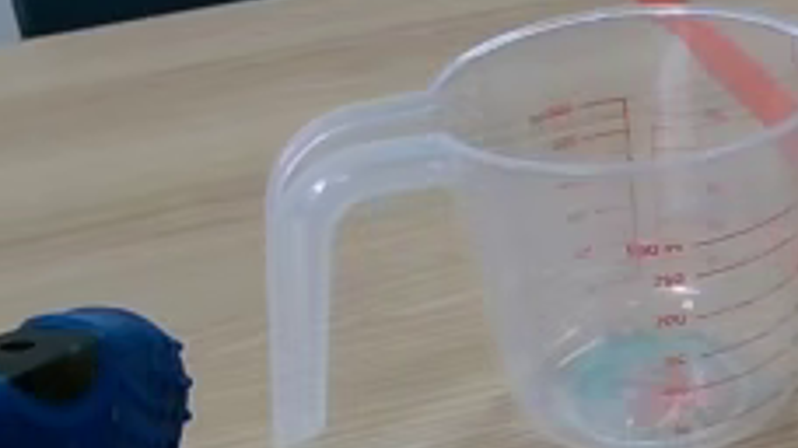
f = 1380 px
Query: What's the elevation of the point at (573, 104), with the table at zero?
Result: It's 2.9 inches up.
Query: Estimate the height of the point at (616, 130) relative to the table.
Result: Its height is 2.6 inches.
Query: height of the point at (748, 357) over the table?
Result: Its height is 1.0 inches.
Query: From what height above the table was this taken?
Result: The camera is at 8.2 inches.
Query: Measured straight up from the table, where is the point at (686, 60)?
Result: Its height is 3.2 inches.
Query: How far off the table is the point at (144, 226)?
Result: It's 0.0 inches up.
